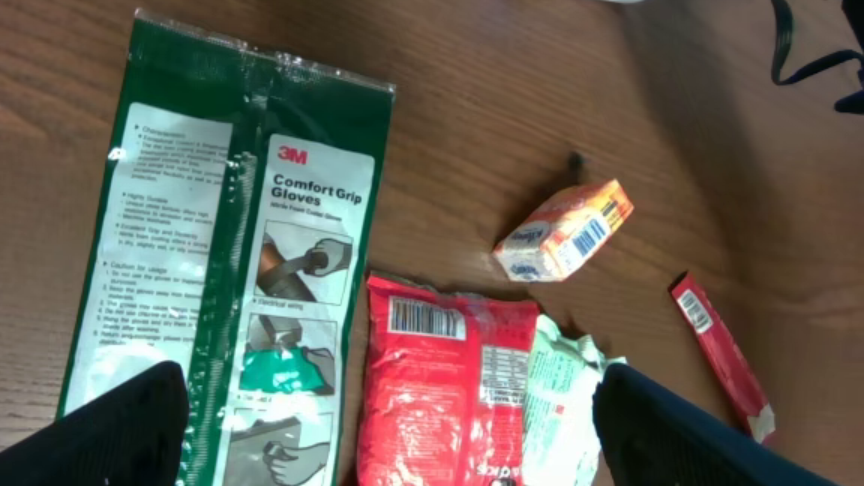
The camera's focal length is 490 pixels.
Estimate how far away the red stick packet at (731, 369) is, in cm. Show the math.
Actual size ~ 14.6 cm
Opposite edges: (682, 280), (769, 436)
Size in pixels = sqrt((769 - 682)**2 + (436 - 280)**2) = 179 px
Depth = focal length * actual size / size in pixels = 490 * 14.6 / 179 = 40.0 cm
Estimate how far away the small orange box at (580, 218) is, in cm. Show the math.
Actual size ~ 8.7 cm
Opposite edges: (511, 280), (618, 184)
Size in pixels = sqrt((618 - 511)**2 + (280 - 184)**2) = 144 px
Depth = focal length * actual size / size in pixels = 490 * 8.7 / 144 = 29.6 cm
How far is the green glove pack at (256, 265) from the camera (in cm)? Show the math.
Actual size ~ 13.4 cm
Opposite edges: (94, 235), (358, 285)
Size in pixels = sqrt((358 - 94)**2 + (285 - 235)**2) = 269 px
Depth = focal length * actual size / size in pixels = 490 * 13.4 / 269 = 24.4 cm
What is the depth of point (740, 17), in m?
0.438
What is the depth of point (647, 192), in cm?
37.6
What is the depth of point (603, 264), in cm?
35.3
